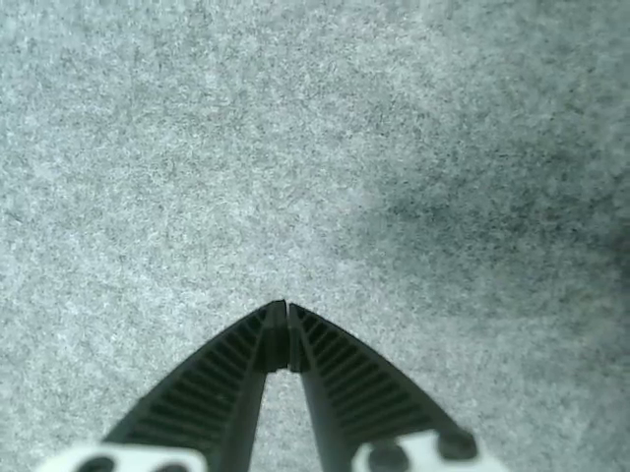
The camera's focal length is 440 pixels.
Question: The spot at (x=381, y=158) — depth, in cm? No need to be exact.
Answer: approx. 18 cm

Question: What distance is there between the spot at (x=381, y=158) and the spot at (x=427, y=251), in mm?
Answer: approx. 42 mm

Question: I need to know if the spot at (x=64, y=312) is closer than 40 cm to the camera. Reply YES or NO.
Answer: YES

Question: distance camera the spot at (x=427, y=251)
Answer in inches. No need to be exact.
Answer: approx. 7 in

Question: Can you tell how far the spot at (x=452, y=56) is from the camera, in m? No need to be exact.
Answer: approx. 0.17 m

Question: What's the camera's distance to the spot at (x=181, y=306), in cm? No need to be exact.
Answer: approx. 20 cm

